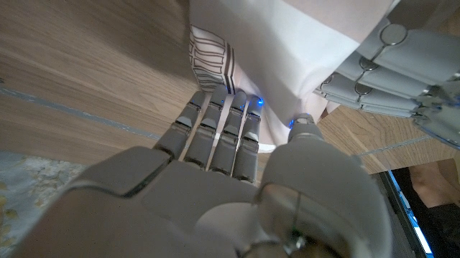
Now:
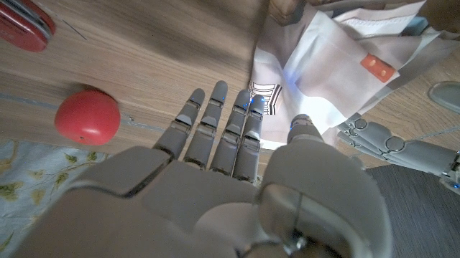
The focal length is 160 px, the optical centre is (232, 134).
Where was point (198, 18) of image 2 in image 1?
out of view
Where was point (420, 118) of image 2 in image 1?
[388, 126]
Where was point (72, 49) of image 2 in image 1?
out of view
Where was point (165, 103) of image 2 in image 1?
[58, 54]
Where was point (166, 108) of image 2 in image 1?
[63, 66]
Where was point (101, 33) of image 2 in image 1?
out of view
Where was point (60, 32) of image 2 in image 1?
out of view
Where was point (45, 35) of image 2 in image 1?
out of view
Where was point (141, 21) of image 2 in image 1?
out of view
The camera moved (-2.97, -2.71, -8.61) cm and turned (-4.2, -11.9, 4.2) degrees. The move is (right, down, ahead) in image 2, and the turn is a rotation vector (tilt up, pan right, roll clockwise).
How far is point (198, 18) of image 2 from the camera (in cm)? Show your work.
Match in image 1: out of view, so can't triangulate
Depth ≈ 15.5 cm
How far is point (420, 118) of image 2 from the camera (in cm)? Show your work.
Match in image 1: (388, 126)
Lens distortion: small
Corrected for the turn = (388, 126) rotated by (4.2, 11.9, -4.2) degrees = (471, 94)
Disparity in x = 471 - 420 = 51 px
Pixels from centre = 471 - 232 = 239 px
Depth = (focal length × move right - pixels from centre × move ahead) / disparity = (160 × (-2.97) - 239 × (-8.61)) / 51 = (-475.2 - (-2057.79)) / 51 = 1582.59 / 51 = 31.0 cm
